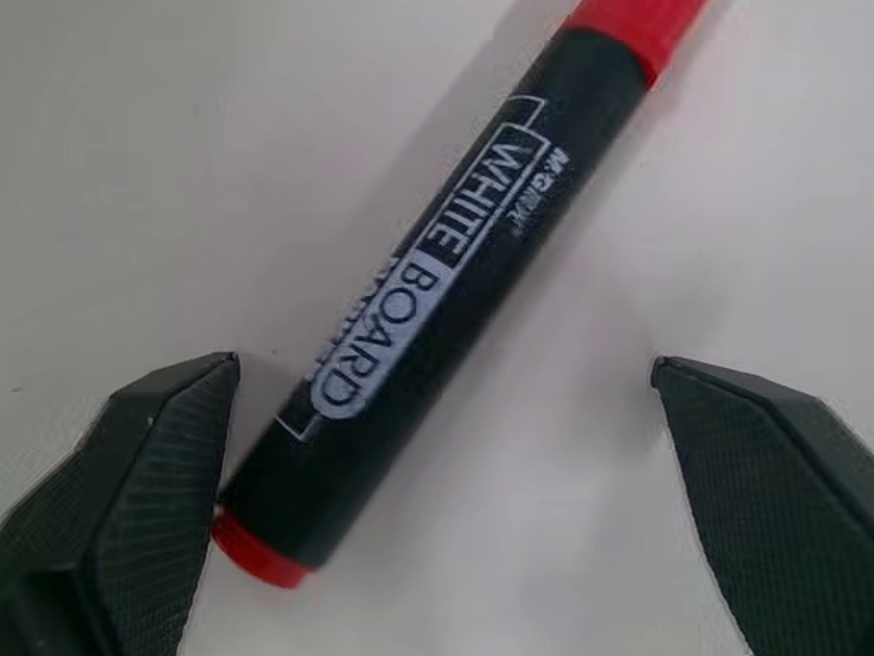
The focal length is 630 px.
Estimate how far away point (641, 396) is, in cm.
10.5
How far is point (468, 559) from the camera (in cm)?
10.1
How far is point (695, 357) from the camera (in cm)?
10.6
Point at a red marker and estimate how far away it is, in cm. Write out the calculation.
Pixel: (317, 464)
Opposite edges: (425, 211), (518, 274)
Apparent size = √((518 - 425)² + (274 - 211)²) = 112 px
Physical size ≈ 1.7 cm
Depth = focal length · physical size / apparent size = 630 · 1.7 / 112 = 9.6 cm
